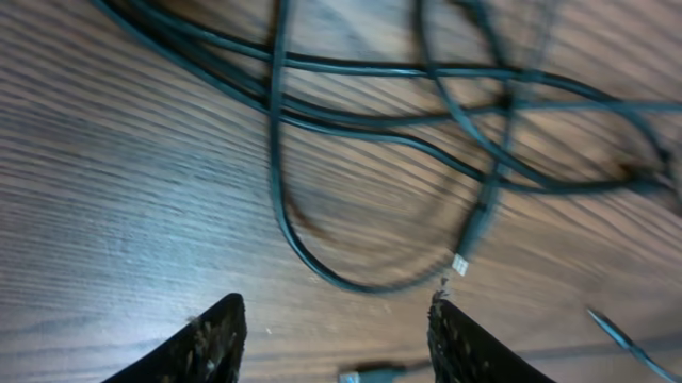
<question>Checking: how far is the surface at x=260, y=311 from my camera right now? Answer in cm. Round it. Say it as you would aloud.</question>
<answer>eighteen centimetres</answer>
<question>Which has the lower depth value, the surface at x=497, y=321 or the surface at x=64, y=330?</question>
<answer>the surface at x=64, y=330</answer>
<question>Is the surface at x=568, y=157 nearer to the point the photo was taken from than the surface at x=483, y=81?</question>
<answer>no</answer>
